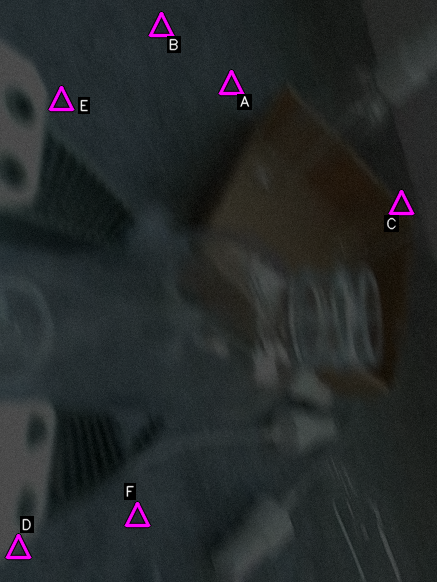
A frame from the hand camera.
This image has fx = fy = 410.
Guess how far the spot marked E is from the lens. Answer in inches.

~8.9 inches

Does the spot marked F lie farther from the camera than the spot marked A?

no

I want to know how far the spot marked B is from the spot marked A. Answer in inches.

~2.4 inches

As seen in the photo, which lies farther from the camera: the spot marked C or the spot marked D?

the spot marked C

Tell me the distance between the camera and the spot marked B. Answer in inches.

~11.1 inches

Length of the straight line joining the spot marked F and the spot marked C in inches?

~10.2 inches

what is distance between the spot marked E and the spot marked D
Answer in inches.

~8.5 inches

